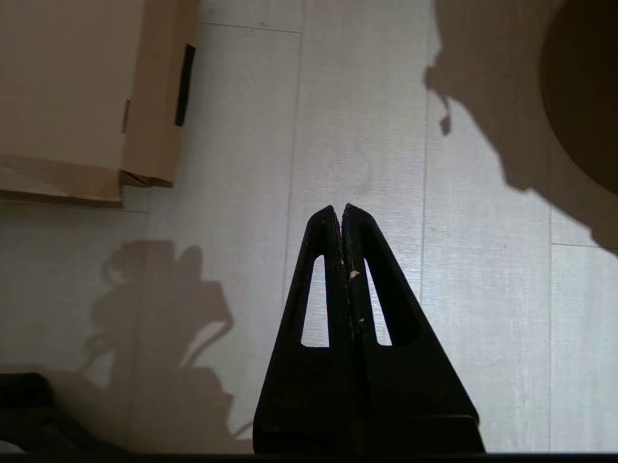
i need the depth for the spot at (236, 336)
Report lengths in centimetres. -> 60.8 centimetres.
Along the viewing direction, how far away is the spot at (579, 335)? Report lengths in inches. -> 25.6 inches.
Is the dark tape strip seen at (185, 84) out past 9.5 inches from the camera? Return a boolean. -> True
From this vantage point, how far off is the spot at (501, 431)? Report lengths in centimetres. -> 62.6 centimetres.
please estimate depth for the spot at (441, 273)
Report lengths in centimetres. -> 64.1 centimetres.
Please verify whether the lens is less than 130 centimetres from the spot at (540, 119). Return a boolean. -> True
